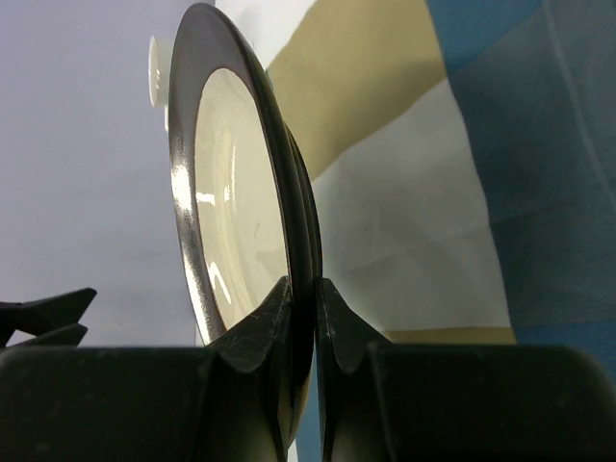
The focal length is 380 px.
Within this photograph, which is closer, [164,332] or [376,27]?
[376,27]

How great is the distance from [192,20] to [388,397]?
0.199m

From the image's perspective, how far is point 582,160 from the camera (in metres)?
0.155

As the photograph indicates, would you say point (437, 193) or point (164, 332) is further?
point (164, 332)

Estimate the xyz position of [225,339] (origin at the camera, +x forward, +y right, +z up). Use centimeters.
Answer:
(8.4, -1.7, -2.4)

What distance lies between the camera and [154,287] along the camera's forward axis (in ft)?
2.438

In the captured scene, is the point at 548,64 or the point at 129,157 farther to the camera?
the point at 129,157

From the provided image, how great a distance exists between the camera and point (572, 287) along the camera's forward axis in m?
0.160

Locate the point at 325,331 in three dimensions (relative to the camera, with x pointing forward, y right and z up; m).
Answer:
(0.091, 0.005, -0.024)

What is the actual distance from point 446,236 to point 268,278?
0.103 m

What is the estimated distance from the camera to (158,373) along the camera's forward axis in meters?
0.033

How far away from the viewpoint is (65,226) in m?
0.640

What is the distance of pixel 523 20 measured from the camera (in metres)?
0.175

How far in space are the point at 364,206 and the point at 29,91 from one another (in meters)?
0.574

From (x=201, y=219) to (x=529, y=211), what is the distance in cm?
20.9

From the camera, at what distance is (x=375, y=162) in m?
0.264

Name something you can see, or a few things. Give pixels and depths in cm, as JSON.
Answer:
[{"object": "plate", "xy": [242, 221], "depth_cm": 23.2}]

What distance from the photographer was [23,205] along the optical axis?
23.75 inches
